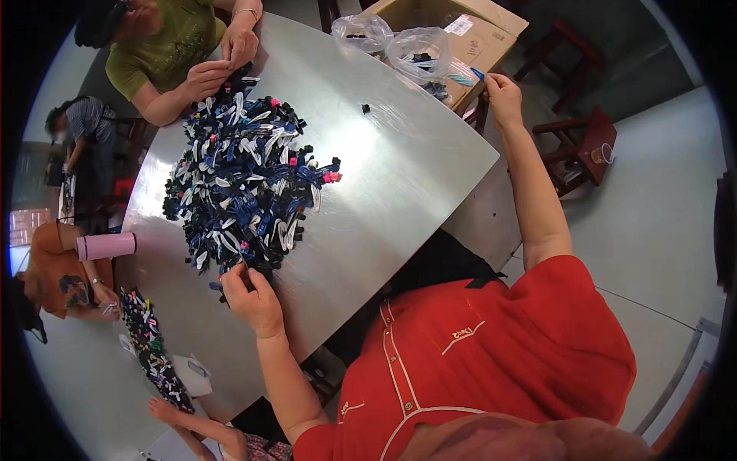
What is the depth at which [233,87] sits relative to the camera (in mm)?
344

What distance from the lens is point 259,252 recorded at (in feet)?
1.139

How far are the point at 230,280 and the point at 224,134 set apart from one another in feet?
0.811

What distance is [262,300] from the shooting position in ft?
1.045

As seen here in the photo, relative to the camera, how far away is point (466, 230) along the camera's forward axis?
103.7 centimetres

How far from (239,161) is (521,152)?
0.440m

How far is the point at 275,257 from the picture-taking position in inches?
13.84

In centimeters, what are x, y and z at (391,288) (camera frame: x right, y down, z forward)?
(3.9, 12.2, 51.1)

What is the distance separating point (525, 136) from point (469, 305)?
284mm

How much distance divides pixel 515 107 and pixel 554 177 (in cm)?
80.4

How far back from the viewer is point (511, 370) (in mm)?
154

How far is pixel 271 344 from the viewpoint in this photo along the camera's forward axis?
1.072ft

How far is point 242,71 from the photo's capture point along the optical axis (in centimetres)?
34.6

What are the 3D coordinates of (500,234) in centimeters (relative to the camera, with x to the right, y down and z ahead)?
(62.9, 0.4, 106.4)

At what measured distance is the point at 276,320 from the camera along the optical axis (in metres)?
0.329

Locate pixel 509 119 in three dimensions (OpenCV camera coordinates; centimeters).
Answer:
(22.4, -18.8, 31.0)
